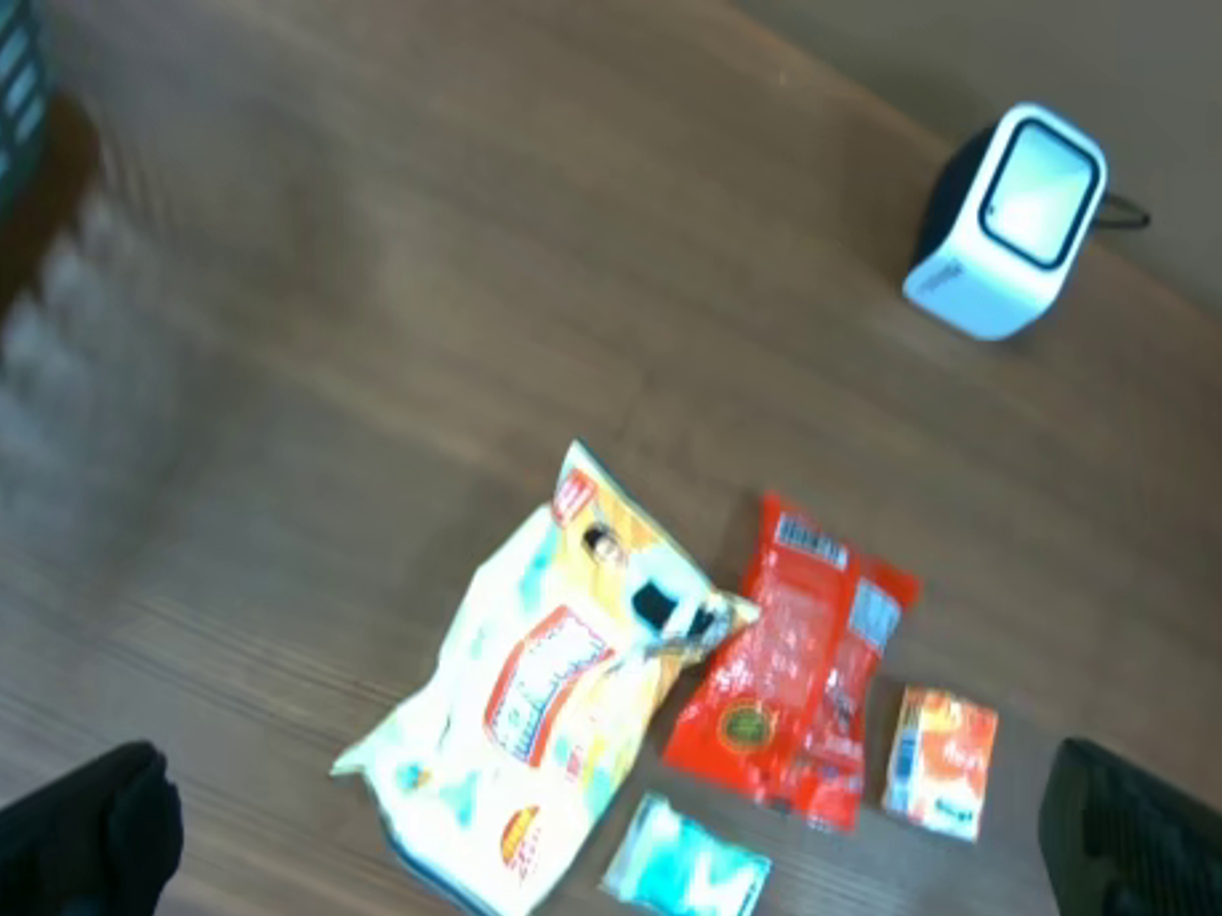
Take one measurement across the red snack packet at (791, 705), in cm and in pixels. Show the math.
Physical size ≈ 14.6 cm
Edge pixels: (754, 800), (852, 552)
Apparent size = sqrt((852 - 754)^2 + (800 - 552)^2) = 267 px
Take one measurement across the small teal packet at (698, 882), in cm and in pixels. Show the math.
Physical size ≈ 7.4 cm
Edge pixels: (623, 839), (750, 912)
Apparent size = sqrt((750 - 623)^2 + (912 - 839)^2) = 146 px
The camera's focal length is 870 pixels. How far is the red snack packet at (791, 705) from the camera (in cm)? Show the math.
Depth = focal length * physical size / apparent size = 870 * 14.6 / 267 = 47.6 cm
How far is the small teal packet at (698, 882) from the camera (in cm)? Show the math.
Depth = focal length * physical size / apparent size = 870 * 7.4 / 146 = 44.1 cm
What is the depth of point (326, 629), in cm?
42.0
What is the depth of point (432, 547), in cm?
44.6
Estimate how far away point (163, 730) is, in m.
0.387
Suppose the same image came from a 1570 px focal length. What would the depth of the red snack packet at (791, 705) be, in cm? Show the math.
Depth = focal length * physical size / apparent size = 1570 * 14.6 / 267 = 85.9 cm
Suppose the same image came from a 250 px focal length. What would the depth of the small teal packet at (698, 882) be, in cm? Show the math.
Depth = focal length * physical size / apparent size = 250 * 7.4 / 146 = 12.7 cm
